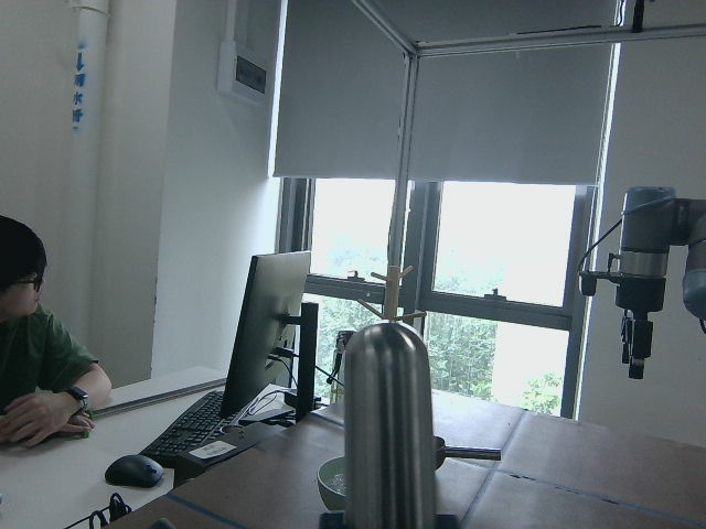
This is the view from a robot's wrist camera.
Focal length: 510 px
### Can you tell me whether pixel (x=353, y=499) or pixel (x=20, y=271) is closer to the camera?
pixel (x=353, y=499)

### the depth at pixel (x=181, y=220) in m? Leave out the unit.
2.44

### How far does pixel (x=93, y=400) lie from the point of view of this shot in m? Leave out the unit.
1.29

